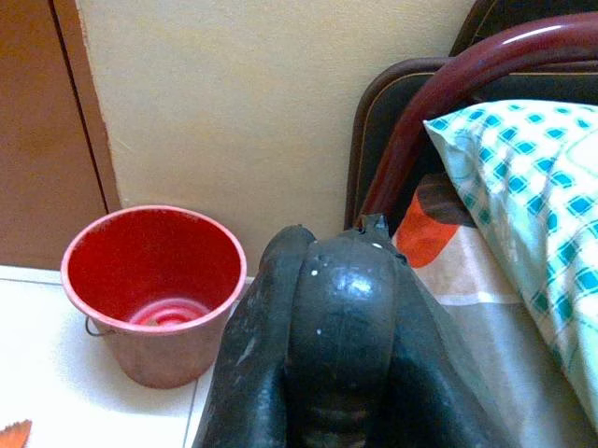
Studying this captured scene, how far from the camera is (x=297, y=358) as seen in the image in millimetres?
57

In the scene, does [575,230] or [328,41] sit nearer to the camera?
[575,230]

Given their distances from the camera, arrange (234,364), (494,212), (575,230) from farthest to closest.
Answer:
(494,212) → (575,230) → (234,364)

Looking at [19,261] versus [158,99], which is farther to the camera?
[19,261]

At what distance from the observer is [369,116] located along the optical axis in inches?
22.14

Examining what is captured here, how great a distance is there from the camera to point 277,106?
609 mm

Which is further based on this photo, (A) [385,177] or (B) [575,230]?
(A) [385,177]

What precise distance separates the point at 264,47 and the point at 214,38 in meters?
0.07

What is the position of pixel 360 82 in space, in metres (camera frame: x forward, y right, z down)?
(0.577, 0.090, -0.205)

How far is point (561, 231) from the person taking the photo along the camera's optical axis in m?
0.29

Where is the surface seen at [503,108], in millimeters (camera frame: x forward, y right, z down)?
(399, 212, -114)

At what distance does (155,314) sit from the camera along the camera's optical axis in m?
0.86

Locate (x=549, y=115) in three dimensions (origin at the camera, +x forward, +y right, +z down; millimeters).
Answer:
(369, 242, -99)

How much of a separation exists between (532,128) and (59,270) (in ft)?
3.35

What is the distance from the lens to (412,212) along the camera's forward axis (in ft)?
1.65

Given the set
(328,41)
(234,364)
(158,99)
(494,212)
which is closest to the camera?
(234,364)

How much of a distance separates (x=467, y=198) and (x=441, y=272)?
0.279ft

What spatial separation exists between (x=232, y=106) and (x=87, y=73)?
22.4cm

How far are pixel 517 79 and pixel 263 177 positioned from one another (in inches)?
16.77

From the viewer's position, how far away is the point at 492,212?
36.1 centimetres

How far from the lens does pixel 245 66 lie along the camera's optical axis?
0.56m

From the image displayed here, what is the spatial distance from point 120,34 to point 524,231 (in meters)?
0.57

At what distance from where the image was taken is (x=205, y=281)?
0.82m
